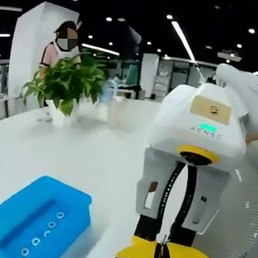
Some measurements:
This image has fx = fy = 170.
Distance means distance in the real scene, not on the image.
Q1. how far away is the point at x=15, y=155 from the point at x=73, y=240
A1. 402mm

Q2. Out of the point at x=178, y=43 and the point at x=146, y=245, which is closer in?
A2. the point at x=146, y=245

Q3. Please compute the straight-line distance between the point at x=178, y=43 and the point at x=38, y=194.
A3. 5044mm

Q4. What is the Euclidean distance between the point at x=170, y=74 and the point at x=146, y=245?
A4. 5819mm

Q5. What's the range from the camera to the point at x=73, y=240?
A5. 215mm

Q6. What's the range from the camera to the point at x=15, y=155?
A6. 483mm

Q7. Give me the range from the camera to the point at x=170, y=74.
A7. 5439mm

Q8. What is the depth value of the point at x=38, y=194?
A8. 275mm

